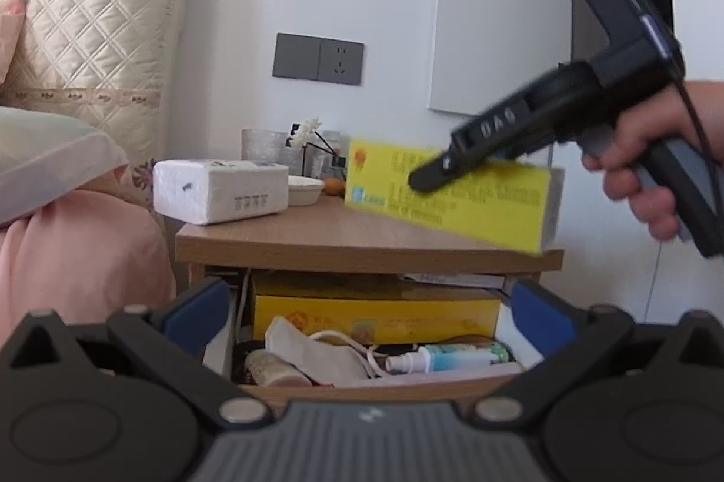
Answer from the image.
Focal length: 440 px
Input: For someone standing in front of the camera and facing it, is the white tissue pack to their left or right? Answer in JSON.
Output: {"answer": "right"}
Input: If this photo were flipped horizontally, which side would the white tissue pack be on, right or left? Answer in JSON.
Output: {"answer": "right"}
